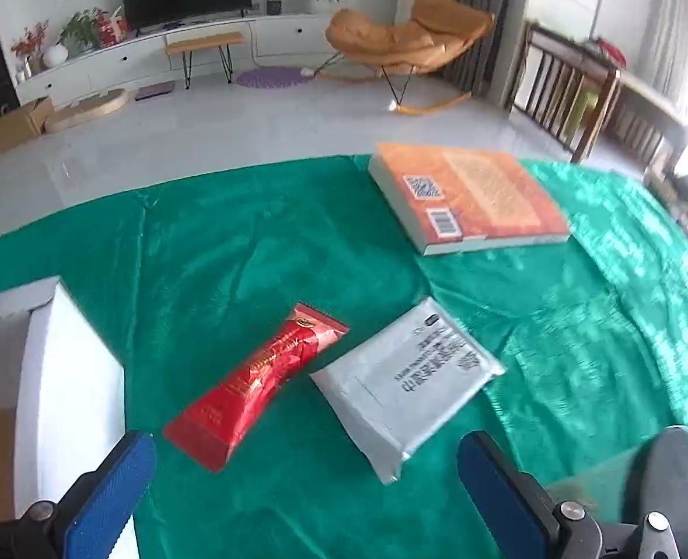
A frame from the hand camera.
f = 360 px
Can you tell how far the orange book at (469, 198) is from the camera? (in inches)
14.0 in
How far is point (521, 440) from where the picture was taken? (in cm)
22.0 cm
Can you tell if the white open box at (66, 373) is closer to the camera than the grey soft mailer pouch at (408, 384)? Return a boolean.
True
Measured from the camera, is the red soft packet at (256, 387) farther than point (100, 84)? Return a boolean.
False
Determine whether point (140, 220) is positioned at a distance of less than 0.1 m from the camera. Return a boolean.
False
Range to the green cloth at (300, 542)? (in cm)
16.6 cm
